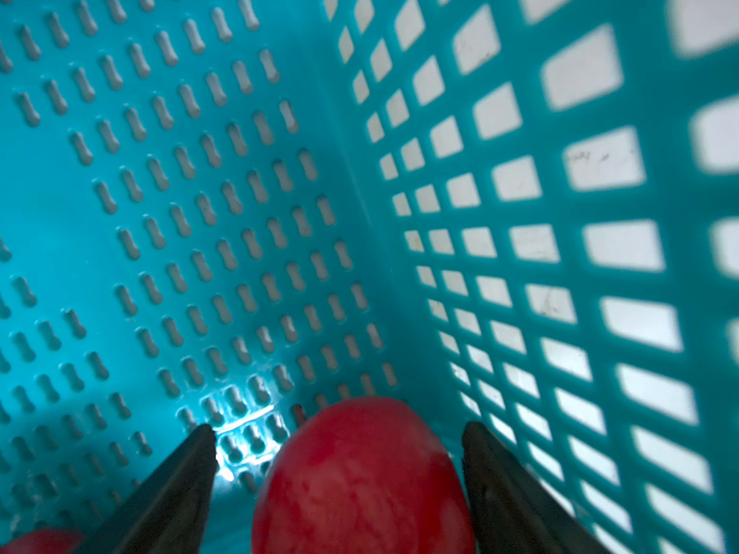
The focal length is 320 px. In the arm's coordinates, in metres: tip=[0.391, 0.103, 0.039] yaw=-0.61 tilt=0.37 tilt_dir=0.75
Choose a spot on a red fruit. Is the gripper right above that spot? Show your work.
Red fruit: at (361, 480)
Where the gripper would land: (337, 443)
Offset right in the image ≈ 0.002 m
Offset up in the image ≈ 0.011 m (measured in the arm's xy plane; from this camera angle, the point appears below the landing spot)
Image right, in the arm's axes = (cos(yaw), sin(yaw)) = (cos(-0.61), sin(-0.61)) = (0.820, -0.573)
Image up, in the arm's axes = (-sin(yaw), cos(yaw)) = (0.573, 0.820)
Move = offset right · image right + offset up · image up = 0.002 · (0.820, -0.573) + 0.011 · (0.573, 0.820) = (0.008, 0.008) m
Target = tip + move = (0.391, 0.103) + (0.008, 0.008) = (0.399, 0.111) m
Length of the move = √(0.008² + 0.008²) = 0.011 m
Lined up (within 0.02 m)? 0.011 < 0.02, so yes
